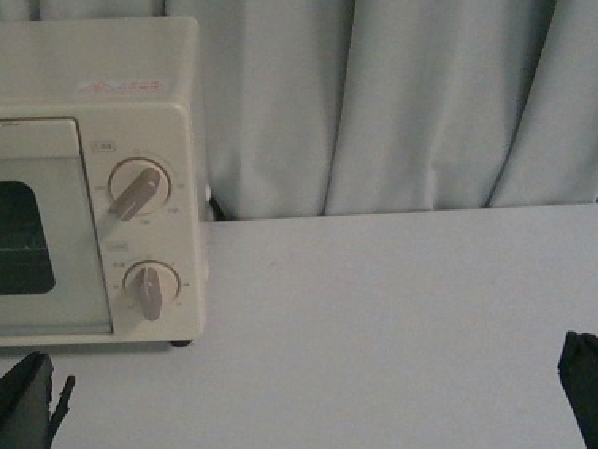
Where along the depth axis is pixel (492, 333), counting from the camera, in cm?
Maybe 49.5 cm.
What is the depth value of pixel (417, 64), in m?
The camera is 0.538 m from pixel (417, 64).
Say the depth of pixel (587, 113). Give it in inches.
23.0 in from the camera.
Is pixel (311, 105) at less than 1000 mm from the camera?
yes
